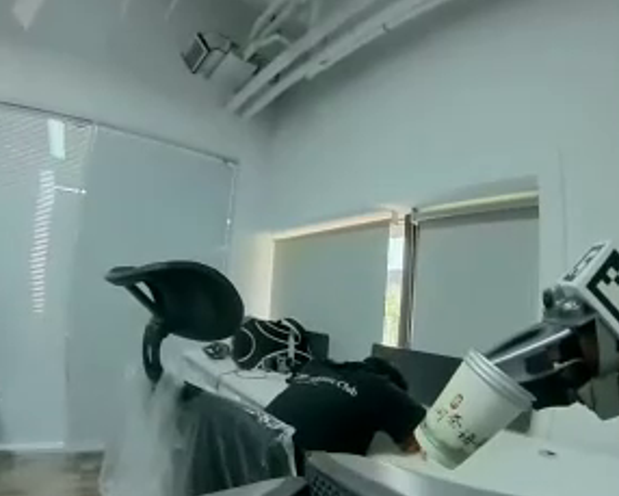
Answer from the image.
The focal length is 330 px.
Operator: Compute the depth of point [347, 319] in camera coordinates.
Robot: 2078mm or so.
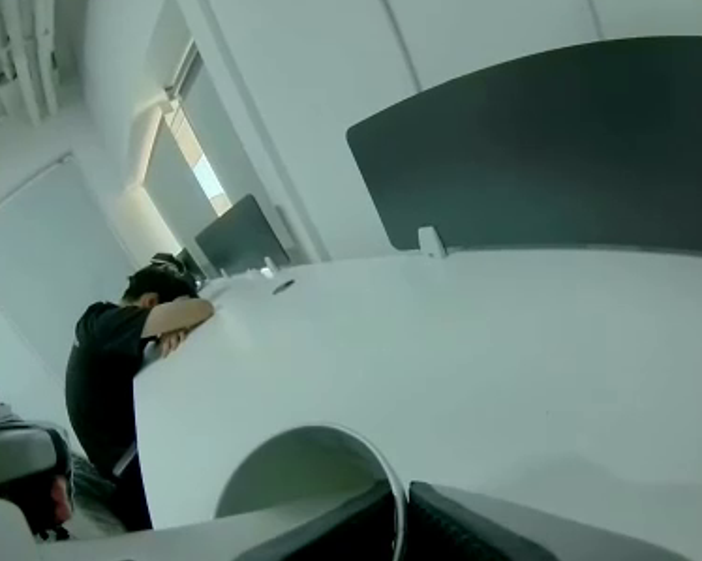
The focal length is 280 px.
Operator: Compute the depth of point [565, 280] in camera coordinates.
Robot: 287mm or so.
